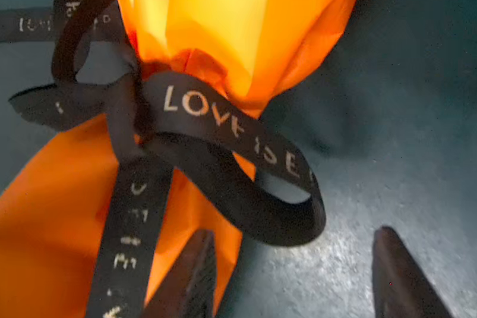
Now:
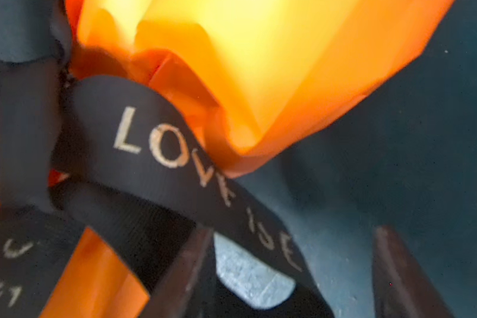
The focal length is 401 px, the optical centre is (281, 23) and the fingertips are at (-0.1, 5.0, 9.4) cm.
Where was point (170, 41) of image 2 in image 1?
[187, 40]
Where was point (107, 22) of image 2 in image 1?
[152, 41]
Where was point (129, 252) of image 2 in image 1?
[200, 178]
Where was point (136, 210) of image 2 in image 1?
[193, 148]
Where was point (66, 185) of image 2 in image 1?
[147, 140]
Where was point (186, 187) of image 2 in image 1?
[210, 126]
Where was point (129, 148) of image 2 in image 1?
[171, 108]
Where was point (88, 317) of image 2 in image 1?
[191, 221]
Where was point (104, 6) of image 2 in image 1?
[147, 31]
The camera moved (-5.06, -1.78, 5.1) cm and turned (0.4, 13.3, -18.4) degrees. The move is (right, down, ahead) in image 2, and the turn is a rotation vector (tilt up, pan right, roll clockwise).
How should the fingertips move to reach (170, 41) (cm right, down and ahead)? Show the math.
Match in image 1: (187, 40)
Lens distortion: small
Corrected for the turn = (187, 40) rotated by (-0.4, -13.3, 18.4) degrees = (82, -5)
Disparity in x = 82 - 170 = -88 px
Pixels from centre = 82 - 281 = -199 px
Depth = (focal length · move right - pixels from centre · move ahead) / disparity = (401 · (-5.06) - (-199) · 5.1) / (-88) = (-2029.06 - (-1014.9)) / (-88) = -1014.16 / (-88) = 11.5 cm
Right of the camera = (x - centre x) · depth / focal length = (170 - 281) · 11.5 / 401 = -3.2 cm
Down from the camera = (y - centre y) · depth / focal length = (41 - 23) · 11.5 / 401 = 0.5 cm
From the fingertips = (right, down, depth) - fingertips = (-3.2, 0.5, 11.5) - (-0.1, 5.0, 9.4) = (-3.1, -4.5, 2.1) cm
If I closed now, would that point be between the fingertips? no
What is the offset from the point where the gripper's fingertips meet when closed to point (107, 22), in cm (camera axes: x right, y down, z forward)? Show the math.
Match in image 1: (152, 41)
Lens distortion: small
Corrected for the turn = (152, 41) rotated by (-0.4, -13.3, 18.4) degrees = (41, -16)
Disparity in x = 41 - 107 = -66 px
Pixels from centre = 41 - 281 = -240 px
Depth = (focal length · move right - pixels from centre · move ahead) / disparity = (401 · (-5.06) - (-240) · 5.1) / (-66) = (-2029.06 - (-1224)) / (-66) = -805.06 / (-66) = 12.2 cm
Right of the camera = (x - centre x) · depth / focal length = (107 - 281) · 12.2 / 401 = -5.3 cm
Down from the camera = (y - centre y) · depth / focal length = (22 - 23) · 12.2 / 401 = 0.0 cm
From the fingertips = (right, down, depth) - fingertips = (-5.3, 0.0, 12.2) - (-0.1, 5.0, 9.4) = (-5.2, -5.0, 2.8) cm
If I closed now, would that point be between the fingertips? no
